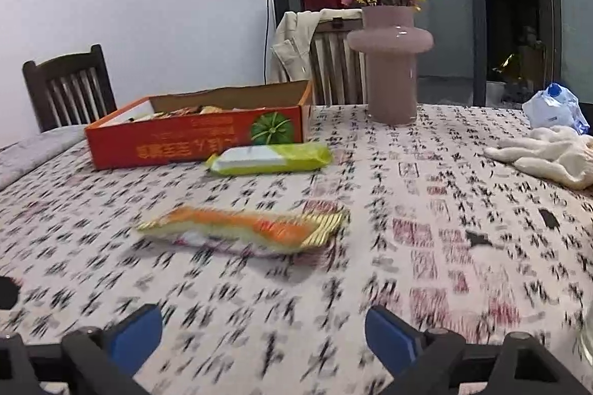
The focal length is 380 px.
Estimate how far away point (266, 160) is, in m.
0.43
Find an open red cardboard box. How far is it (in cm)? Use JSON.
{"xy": [192, 145], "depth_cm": 49.1}
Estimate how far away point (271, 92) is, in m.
0.65
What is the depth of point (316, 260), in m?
0.28
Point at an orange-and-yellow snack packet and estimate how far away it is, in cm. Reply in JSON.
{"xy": [244, 227], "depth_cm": 28.7}
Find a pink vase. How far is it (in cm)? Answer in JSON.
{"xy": [391, 63], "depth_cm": 54.1}
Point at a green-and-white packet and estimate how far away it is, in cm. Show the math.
Position in the image: (272, 158)
Edges: (206, 163), (332, 155)
Size in the image = sqrt((332 - 206)^2 + (163 - 155)^2) = 126 px
Physical size: about 14.8 cm
Depth = focal length * physical size / size in the image = 380 * 14.8 / 126 = 44.6 cm
